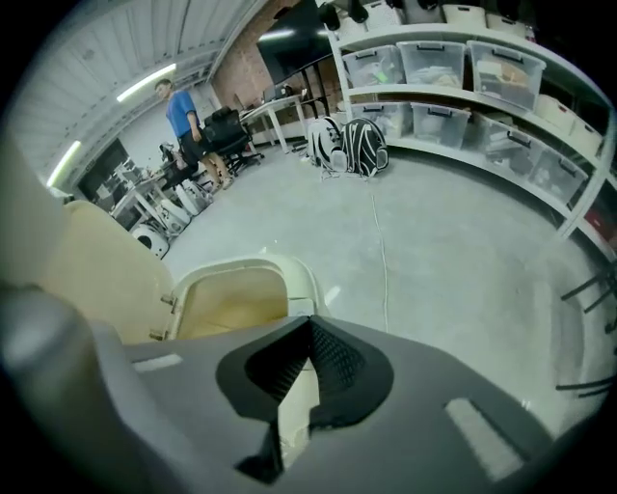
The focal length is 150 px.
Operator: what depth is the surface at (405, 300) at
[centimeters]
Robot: 43.7 centimeters
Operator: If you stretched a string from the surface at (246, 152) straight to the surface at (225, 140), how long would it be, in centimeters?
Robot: 93.8 centimeters
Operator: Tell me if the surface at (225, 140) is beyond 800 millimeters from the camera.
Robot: yes
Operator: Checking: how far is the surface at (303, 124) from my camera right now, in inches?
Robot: 75.5 inches
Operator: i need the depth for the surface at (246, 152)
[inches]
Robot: 108.0 inches
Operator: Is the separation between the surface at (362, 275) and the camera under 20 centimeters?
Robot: no
